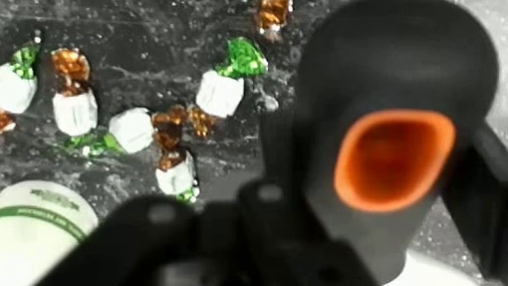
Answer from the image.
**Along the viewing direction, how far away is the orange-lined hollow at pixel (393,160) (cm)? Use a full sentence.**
The camera is separated from the orange-lined hollow at pixel (393,160) by 14.9 centimetres.

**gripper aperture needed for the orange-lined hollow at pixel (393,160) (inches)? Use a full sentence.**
The physical width of the orange-lined hollow at pixel (393,160) comes out to 0.9 inches.

